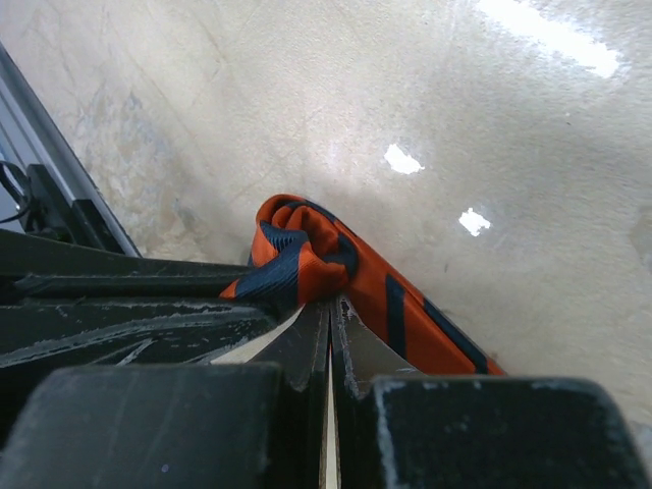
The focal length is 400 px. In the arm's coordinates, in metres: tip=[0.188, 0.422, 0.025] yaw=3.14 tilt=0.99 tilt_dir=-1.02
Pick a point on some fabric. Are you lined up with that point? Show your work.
Fabric: at (309, 259)
Going straight down, the gripper lands at: (330, 298)
Offset right in the image ~ 0.012 m, ignoring height (the point only appears left of the landing spot because of the viewpoint)
Offset up in the image ~ 0.018 m
Image right, in the arm's axes = (cos(yaw), sin(yaw)) = (cos(3.14), sin(3.14)) = (-1.000, 0.002)
Image up, in the arm's axes = (-sin(yaw), cos(yaw)) = (-0.002, -1.000)
Move = offset right * image right + offset up * image up = 0.012 * (-1.000, 0.002) + 0.018 * (-0.002, -1.000) = (-0.012, -0.018) m
New position = tip + move = (0.188, 0.422) + (-0.012, -0.018) = (0.176, 0.404) m
Length of the move = sqrt((-0.012)**2 + (-0.018)**2) = 0.022 m
Lined up (within 0.02 m)? 0.022 >= 0.02, so no
